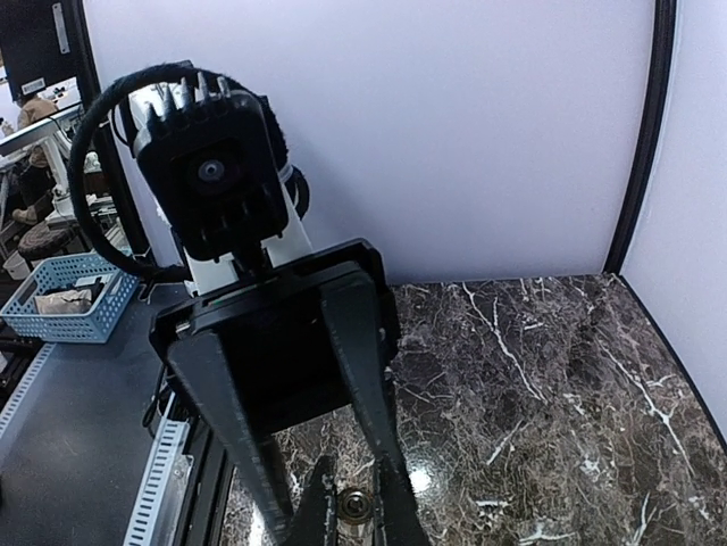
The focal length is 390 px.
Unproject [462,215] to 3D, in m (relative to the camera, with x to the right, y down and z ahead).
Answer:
(0.202, -0.107, 0.692)

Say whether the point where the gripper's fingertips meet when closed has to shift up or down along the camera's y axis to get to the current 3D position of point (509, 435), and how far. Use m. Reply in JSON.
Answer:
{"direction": "down", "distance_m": 0.159}

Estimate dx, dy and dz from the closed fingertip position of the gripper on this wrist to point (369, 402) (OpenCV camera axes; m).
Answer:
(0.004, -0.015, 0.015)

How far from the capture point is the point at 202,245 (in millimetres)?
126

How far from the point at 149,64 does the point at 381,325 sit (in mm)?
639

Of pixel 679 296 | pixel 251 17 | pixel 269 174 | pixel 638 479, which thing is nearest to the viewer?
pixel 269 174

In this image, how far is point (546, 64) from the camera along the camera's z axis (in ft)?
1.72

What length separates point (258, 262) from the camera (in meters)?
0.17

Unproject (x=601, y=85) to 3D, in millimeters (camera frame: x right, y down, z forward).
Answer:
(440, -332, 536)

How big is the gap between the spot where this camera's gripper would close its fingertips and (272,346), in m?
0.07

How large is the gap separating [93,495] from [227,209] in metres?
0.52

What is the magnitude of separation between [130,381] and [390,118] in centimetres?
60.7

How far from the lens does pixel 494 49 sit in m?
0.52

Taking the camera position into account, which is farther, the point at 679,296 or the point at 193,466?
the point at 679,296

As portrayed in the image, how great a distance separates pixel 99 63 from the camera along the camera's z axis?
512 millimetres

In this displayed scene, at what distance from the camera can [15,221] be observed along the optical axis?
7.867 feet

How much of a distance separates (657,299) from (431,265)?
18.42 inches

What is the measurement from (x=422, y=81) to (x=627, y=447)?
0.62m

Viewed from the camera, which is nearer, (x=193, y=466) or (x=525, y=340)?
(x=193, y=466)

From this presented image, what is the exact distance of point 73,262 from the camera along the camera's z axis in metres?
0.75

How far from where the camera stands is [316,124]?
59.9 centimetres

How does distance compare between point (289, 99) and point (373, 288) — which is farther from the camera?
point (289, 99)

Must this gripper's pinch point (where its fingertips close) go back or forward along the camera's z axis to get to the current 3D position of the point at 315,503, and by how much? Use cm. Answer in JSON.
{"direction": "back", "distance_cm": 2.4}

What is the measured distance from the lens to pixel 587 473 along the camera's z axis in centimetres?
38.7

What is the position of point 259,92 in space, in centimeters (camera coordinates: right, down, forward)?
(-14.9, -28.7, 56.2)

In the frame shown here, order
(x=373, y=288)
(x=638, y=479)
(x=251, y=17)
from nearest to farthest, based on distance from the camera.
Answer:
(x=373, y=288)
(x=638, y=479)
(x=251, y=17)

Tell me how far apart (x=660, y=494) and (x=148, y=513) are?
654 millimetres
